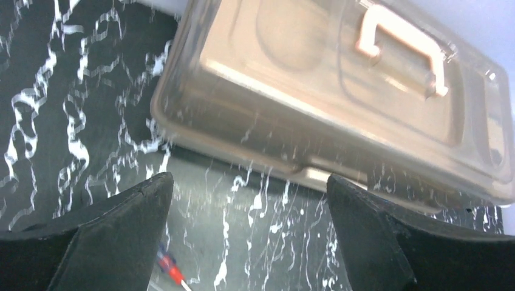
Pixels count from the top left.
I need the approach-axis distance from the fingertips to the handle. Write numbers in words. Eighteen centimetres
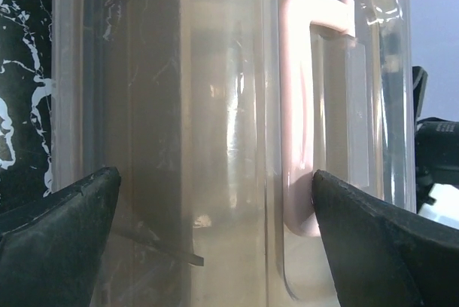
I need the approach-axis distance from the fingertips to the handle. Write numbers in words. Six centimetres
